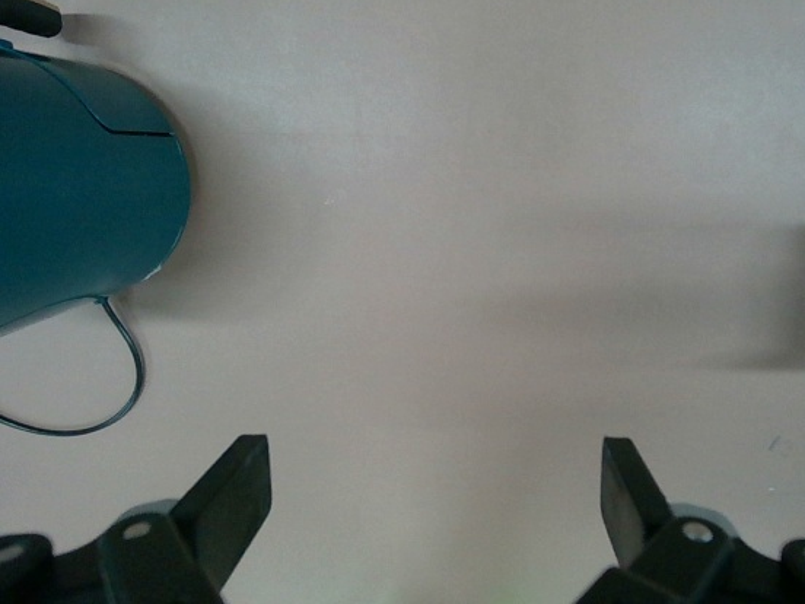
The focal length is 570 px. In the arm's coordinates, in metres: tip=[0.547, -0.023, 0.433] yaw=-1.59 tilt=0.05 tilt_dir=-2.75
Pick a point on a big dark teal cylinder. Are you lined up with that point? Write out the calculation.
Big dark teal cylinder: at (95, 184)
Where the gripper would land: (453, 262)
Error right in the picture ~ -0.268 m
Error up in the picture ~ 0.087 m
Picture right, in the arm's axes = (cos(yaw), sin(yaw)) = (cos(-1.59), sin(-1.59)) = (-0.019, -1.000)
Picture up, in the arm's axes = (-sin(yaw), cos(yaw)) = (1.000, -0.019)
Move = error right * picture right + error up * picture up = -0.268 * (-0.019, -1.000) + 0.087 * (1.000, -0.019) = (0.092, 0.266) m
Target = tip + move = (0.547, -0.023) + (0.092, 0.266) = (0.639, 0.243) m
Length of the move = sqrt(0.092**2 + 0.266**2) = 0.281 m
Lined up (within 0.02 m)? 0.281 >= 0.02, so no
